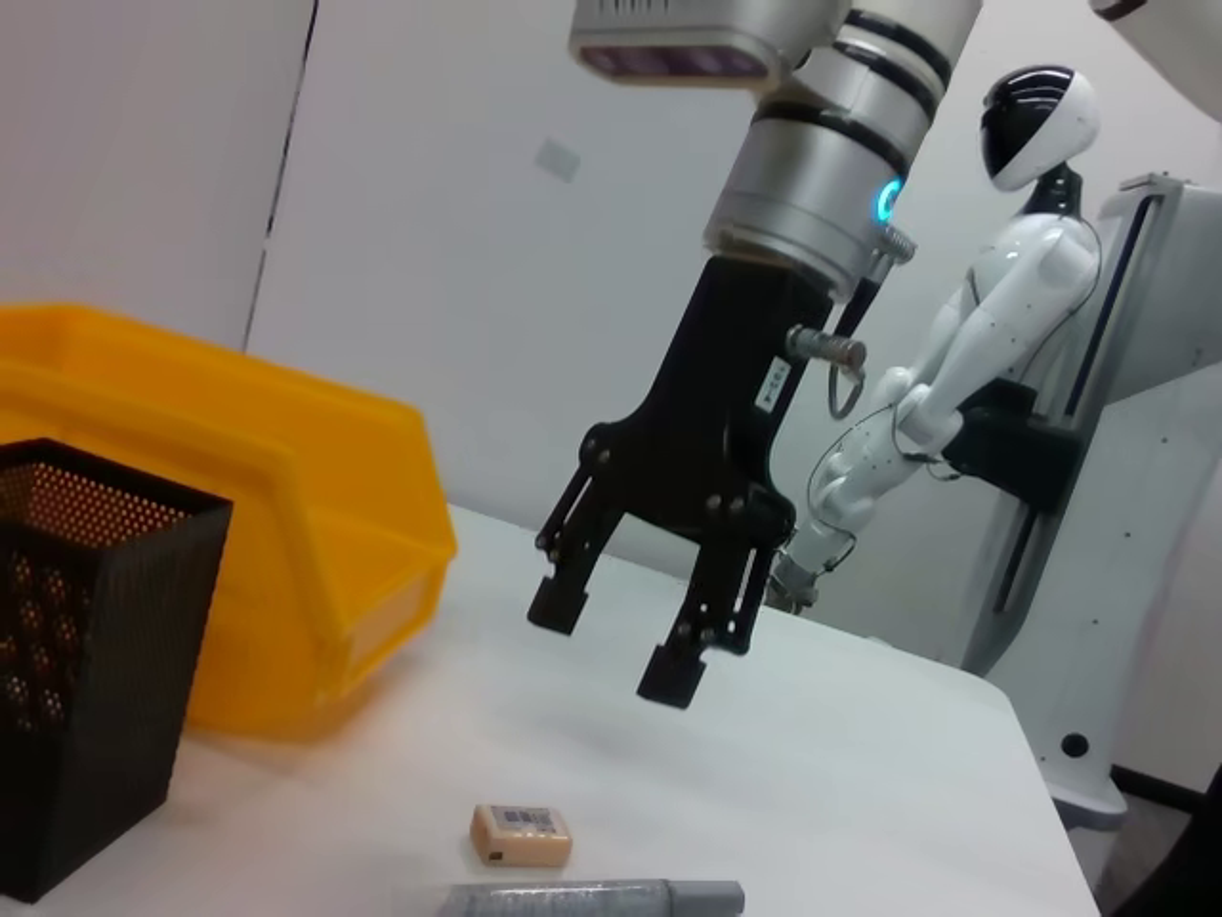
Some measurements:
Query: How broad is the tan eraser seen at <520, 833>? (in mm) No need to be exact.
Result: 21 millimeters.
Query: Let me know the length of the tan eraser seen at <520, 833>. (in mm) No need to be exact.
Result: 37 millimeters.
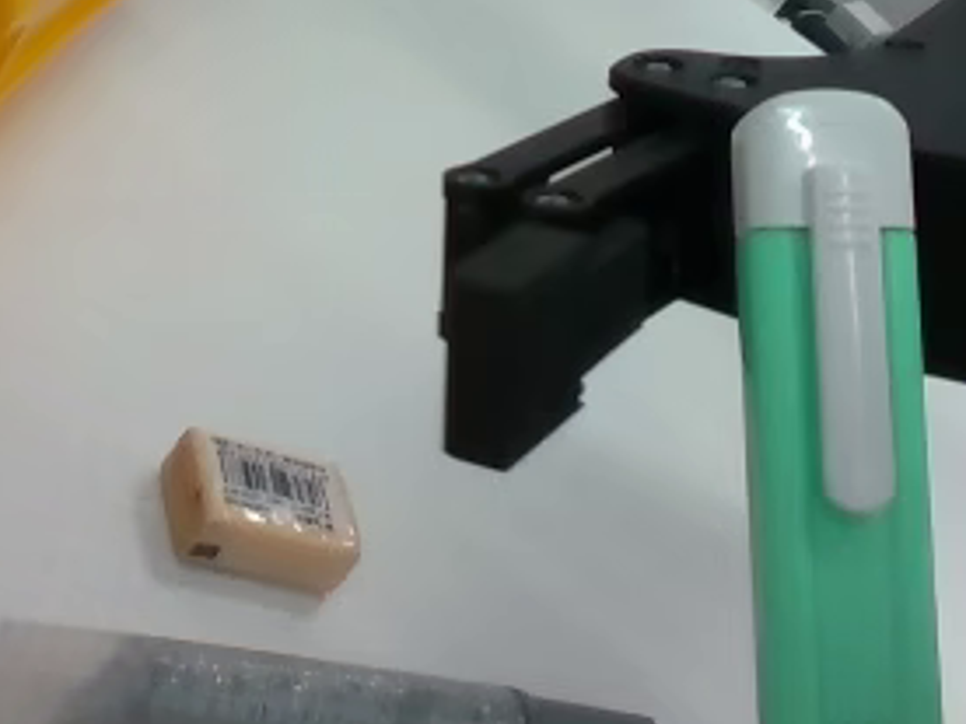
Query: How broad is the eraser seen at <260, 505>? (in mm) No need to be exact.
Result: 23 millimeters.
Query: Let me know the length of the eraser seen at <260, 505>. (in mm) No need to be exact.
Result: 36 millimeters.
